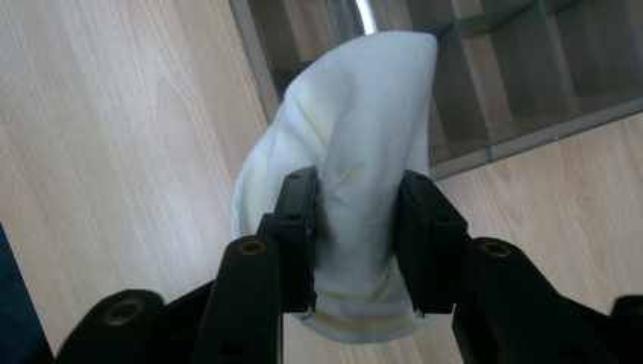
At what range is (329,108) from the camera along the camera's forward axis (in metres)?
0.106

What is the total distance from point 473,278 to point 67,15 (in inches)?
10.99

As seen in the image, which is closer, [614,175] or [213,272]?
[213,272]

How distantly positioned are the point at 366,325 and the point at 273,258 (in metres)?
0.054

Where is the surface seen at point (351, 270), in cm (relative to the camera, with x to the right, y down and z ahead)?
(0.9, 2.6, 9.5)

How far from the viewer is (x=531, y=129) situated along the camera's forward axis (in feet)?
0.615

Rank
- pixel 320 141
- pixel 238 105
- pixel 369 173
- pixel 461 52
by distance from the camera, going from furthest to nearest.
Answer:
pixel 238 105 → pixel 461 52 → pixel 320 141 → pixel 369 173

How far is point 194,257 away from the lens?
0.230 m

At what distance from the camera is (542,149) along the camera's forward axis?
26.4 centimetres

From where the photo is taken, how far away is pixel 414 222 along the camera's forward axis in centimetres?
8.2

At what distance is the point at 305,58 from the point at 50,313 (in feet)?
0.803

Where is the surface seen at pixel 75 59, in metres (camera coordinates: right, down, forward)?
(-0.163, -0.081, 0.217)

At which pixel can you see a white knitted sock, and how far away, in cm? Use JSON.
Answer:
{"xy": [357, 143], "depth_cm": 9.2}

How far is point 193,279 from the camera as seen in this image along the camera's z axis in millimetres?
231

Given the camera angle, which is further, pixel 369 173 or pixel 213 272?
pixel 213 272

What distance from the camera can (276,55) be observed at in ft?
0.764

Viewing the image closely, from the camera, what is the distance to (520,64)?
9.29 inches

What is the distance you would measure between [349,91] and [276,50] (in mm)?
156
